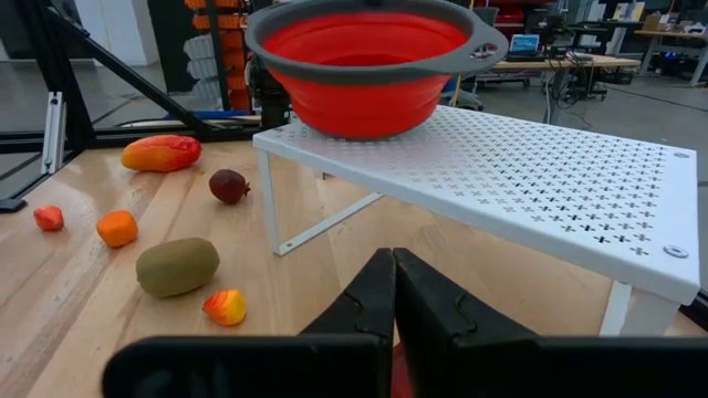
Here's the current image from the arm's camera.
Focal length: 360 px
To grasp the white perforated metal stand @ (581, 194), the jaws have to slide right.
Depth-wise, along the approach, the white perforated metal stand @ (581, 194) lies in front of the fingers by 4.6 in.
